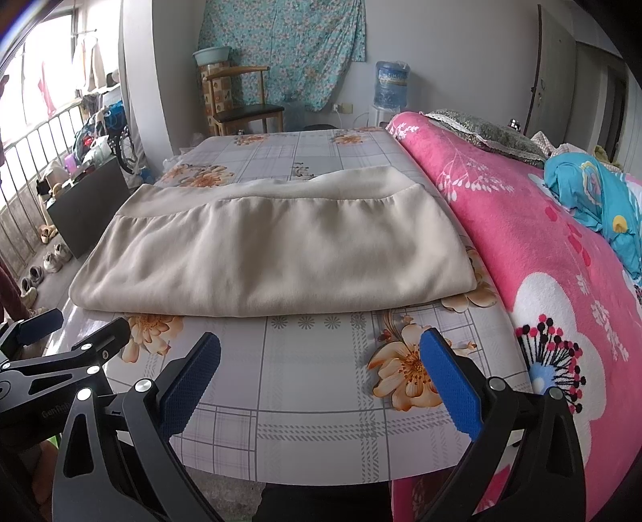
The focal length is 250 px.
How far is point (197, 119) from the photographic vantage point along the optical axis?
5.075ft

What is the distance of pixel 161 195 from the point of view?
33.7 centimetres

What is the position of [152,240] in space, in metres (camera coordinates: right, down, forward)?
(-0.206, -0.031, 0.257)

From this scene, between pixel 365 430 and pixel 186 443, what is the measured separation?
14.3 centimetres

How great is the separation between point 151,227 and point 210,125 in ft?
5.936

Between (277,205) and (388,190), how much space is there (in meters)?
0.155

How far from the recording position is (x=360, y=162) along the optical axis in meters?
0.475

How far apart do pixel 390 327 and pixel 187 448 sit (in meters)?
0.209

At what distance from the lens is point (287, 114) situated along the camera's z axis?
1.625 metres

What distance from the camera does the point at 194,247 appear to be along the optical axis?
246 millimetres

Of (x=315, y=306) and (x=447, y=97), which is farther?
(x=447, y=97)

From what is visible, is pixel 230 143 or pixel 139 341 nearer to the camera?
pixel 139 341

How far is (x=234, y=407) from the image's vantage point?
0.166 metres

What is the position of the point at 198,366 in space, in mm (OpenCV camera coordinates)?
(-48, 40, 85)

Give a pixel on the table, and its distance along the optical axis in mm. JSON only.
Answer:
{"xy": [313, 409], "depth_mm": 168}

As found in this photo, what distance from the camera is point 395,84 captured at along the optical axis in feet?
4.499

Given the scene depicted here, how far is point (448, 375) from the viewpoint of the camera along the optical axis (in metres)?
0.074

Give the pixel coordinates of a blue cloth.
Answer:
[602,200]

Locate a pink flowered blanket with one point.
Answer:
[562,249]

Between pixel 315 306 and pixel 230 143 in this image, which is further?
pixel 230 143
